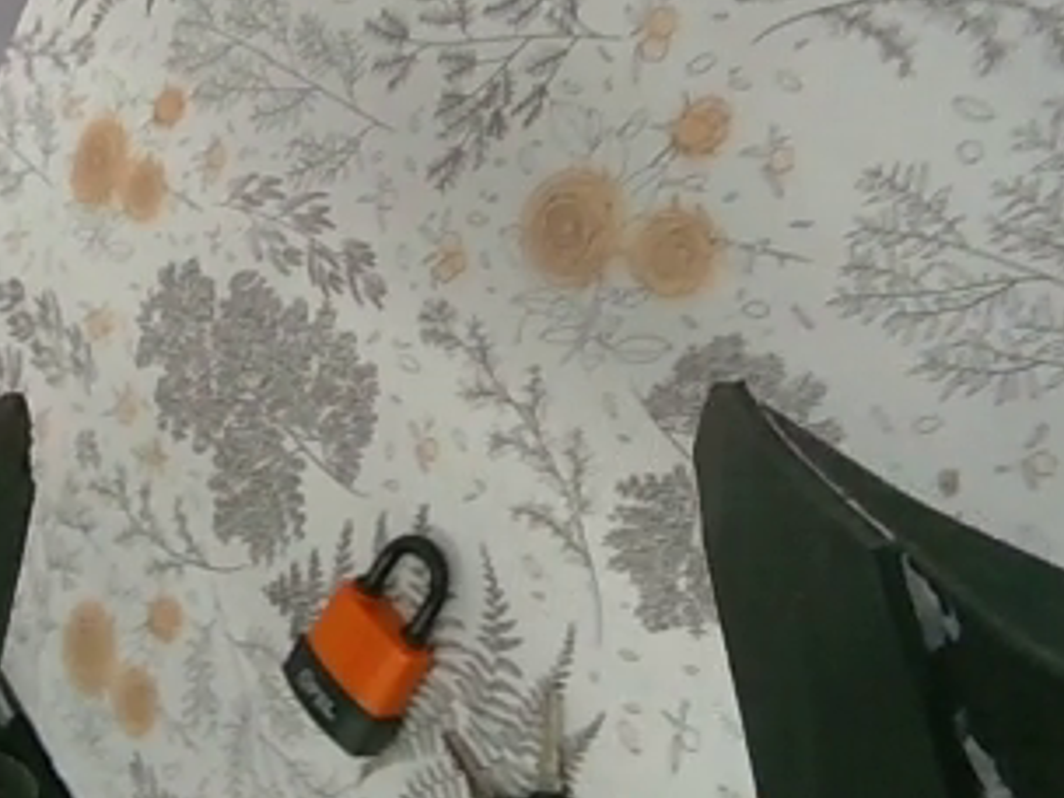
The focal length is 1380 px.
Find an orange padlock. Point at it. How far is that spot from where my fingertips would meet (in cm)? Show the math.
Where the fingertips would meet: at (366, 423), depth ≈ 14.9 cm
Orange padlock: at (358, 666), depth ≈ 45.9 cm
Ahead = object depth - fingertip depth = 45.9 - 14.9 = 31.0 cm
Right of the fingertips ≈ -0.5 cm
Down from the fingertips ≈ 12.1 cm
Total distance = sqrt(ahead^2 + right^2 + down^2) = sqrt(31.0^2 + (-0.5)^2 + 12.1^2) = 33.3 cm
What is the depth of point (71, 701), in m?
0.605
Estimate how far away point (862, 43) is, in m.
0.386
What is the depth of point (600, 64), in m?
0.449
